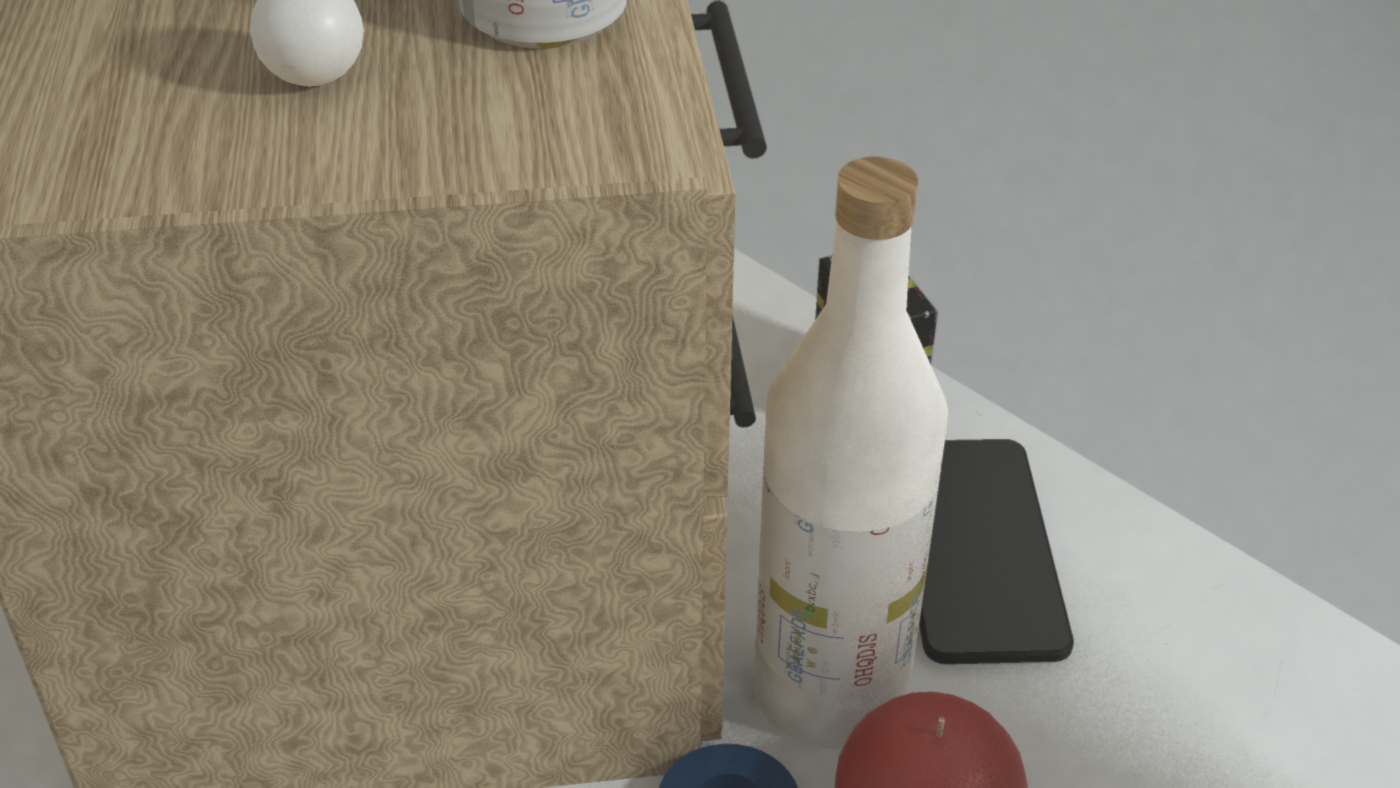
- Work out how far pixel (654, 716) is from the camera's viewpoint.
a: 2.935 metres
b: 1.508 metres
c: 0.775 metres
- c
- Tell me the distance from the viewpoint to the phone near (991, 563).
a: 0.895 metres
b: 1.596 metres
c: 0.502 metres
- a
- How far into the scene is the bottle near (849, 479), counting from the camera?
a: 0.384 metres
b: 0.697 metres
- b
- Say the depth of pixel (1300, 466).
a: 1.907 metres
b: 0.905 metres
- a
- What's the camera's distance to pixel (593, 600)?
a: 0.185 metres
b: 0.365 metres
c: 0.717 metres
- c
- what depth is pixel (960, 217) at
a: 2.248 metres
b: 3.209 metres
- a
